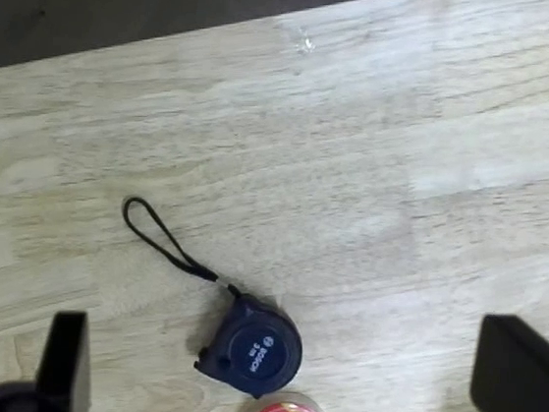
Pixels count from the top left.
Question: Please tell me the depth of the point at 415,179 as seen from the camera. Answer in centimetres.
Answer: Looks like 51.9 centimetres.

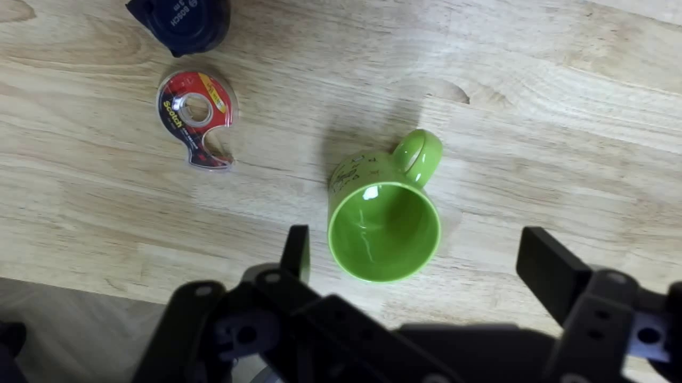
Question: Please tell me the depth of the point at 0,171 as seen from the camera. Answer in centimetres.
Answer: Looks like 36.6 centimetres.

